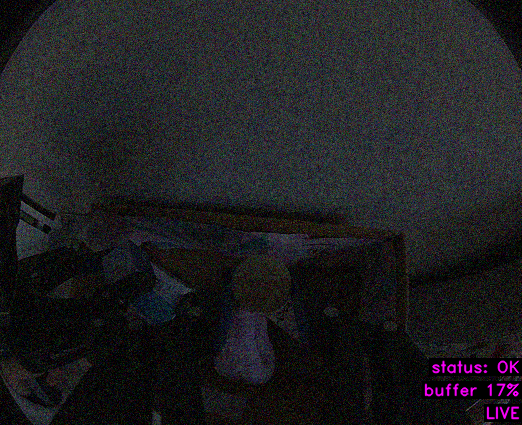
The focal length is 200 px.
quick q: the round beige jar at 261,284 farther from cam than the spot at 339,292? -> no
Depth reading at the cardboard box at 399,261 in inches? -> approx. 4.0 in
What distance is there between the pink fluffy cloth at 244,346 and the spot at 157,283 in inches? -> approx. 4.5 in
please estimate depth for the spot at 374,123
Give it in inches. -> approx. 2.4 in
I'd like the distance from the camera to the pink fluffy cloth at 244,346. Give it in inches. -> approx. 5.6 in
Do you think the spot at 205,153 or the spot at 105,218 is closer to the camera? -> the spot at 205,153
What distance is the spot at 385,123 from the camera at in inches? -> approx. 2.4 in
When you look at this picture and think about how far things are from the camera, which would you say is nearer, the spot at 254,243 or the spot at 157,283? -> the spot at 254,243
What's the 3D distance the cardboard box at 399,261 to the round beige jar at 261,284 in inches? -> approx. 3.5 in
